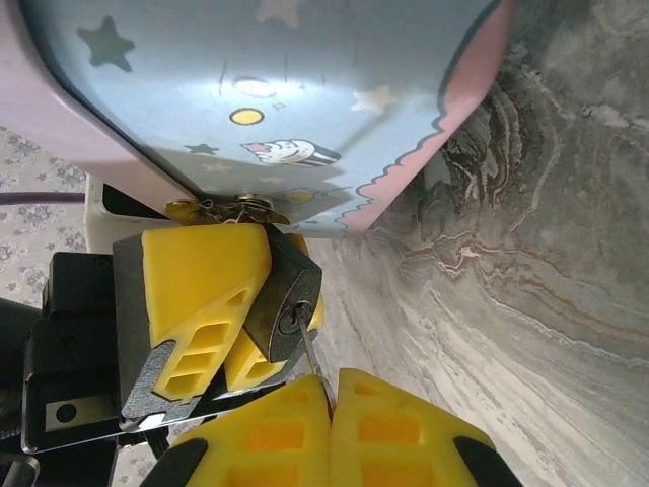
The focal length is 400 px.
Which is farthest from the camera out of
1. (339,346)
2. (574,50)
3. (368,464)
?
(339,346)

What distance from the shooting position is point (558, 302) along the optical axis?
0.098 m

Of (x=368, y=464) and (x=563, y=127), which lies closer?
(x=368, y=464)

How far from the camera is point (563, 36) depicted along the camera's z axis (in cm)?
8.6

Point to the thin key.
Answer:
(310, 354)

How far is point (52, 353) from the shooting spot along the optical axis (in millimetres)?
118

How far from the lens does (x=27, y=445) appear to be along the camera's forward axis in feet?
0.356

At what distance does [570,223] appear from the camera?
0.091m

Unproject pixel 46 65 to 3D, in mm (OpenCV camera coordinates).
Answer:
(-39, -25, 55)

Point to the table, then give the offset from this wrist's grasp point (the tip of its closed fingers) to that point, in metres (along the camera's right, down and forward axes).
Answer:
(549, 304), offset (0.056, -0.020, 0.008)

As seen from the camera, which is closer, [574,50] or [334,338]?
[574,50]

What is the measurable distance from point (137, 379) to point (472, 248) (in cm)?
10.8

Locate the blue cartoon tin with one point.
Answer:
[285, 92]

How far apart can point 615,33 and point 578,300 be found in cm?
5.6

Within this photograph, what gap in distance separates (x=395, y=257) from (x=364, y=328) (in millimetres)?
99

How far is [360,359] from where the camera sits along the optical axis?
31.7cm

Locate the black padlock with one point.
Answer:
(285, 294)

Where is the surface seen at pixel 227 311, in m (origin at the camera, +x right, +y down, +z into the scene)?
(-0.024, 0.016, 0.095)

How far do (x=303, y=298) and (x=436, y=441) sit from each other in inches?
1.93

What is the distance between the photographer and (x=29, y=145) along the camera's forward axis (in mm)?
634

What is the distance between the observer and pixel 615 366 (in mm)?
84
